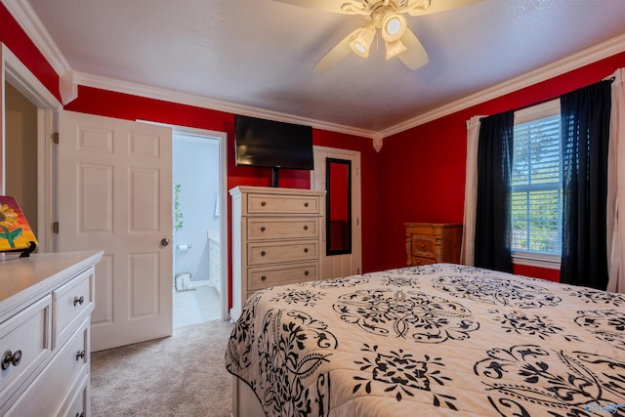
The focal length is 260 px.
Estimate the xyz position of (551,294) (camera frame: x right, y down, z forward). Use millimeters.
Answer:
(1186, 427, 1312)

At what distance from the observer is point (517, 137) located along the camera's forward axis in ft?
8.66

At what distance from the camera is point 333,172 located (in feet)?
12.8

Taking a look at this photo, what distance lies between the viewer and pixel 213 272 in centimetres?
453

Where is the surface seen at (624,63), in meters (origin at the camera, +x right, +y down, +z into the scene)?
(2.37, -1.10, 2.01)

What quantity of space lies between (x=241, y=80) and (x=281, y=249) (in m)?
1.74

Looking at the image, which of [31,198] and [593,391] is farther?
[31,198]

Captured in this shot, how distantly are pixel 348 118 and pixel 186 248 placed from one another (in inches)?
138

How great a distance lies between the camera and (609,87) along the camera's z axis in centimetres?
200

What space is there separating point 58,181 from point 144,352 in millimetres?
1609

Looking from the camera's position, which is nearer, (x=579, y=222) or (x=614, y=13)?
(x=614, y=13)

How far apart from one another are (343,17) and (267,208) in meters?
1.75

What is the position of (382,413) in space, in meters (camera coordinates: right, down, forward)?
(0.14, 0.42, 0.54)

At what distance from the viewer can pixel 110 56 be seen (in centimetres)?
215

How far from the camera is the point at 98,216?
2328mm

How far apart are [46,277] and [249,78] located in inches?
89.9

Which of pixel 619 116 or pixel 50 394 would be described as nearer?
pixel 50 394

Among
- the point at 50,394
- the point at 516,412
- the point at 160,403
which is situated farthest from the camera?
the point at 160,403

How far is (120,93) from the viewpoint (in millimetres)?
2604

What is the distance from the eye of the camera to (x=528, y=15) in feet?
5.72

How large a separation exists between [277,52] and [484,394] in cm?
238

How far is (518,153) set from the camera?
2.64 metres

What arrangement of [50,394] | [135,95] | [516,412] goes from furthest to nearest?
[135,95] → [50,394] → [516,412]
